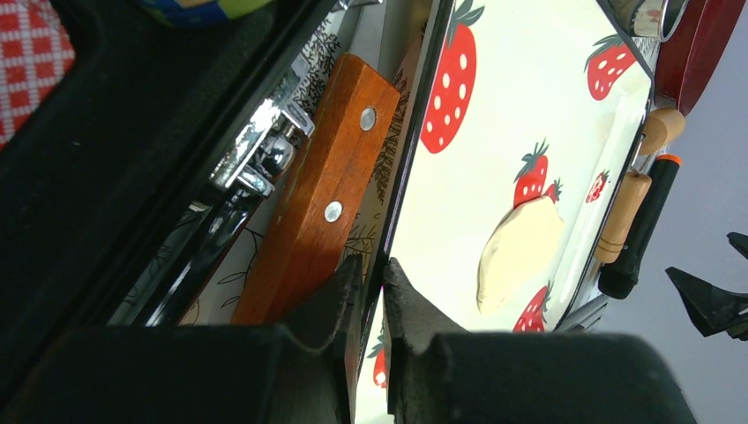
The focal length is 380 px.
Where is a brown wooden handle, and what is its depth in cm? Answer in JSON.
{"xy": [302, 246], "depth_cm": 11.1}
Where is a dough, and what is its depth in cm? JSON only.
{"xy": [520, 247], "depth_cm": 27.4}
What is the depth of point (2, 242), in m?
0.054
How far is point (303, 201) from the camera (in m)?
0.109
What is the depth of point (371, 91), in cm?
11.4
